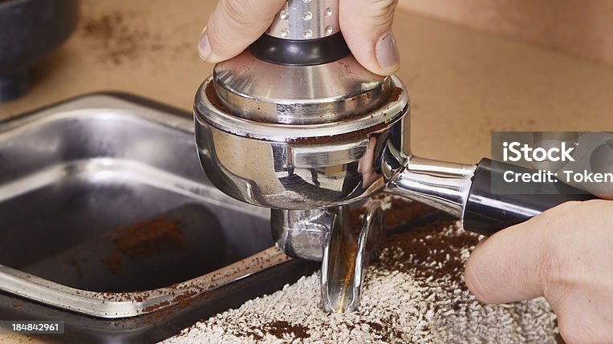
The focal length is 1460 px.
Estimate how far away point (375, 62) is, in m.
0.472
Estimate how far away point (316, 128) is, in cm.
46.0
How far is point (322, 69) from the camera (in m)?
0.466
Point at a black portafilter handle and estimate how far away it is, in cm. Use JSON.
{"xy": [510, 203], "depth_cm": 48.3}
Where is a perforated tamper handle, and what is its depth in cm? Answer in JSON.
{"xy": [308, 18], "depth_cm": 46.4}
